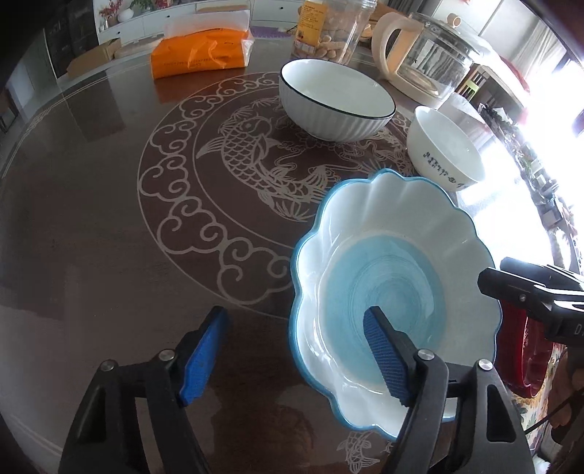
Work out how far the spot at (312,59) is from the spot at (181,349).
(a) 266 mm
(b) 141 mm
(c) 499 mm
a

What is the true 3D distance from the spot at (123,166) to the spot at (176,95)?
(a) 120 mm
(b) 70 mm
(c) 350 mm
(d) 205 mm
a

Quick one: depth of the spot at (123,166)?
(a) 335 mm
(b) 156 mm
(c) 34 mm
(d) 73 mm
b

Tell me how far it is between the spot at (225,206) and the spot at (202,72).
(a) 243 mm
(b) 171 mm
a

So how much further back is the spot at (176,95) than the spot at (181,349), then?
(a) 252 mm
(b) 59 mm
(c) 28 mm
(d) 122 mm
d

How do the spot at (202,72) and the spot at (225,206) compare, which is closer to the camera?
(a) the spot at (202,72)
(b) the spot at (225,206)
b

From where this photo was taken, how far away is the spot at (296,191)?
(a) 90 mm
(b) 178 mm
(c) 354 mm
b

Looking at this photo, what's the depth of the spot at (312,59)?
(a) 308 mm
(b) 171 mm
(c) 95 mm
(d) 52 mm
b

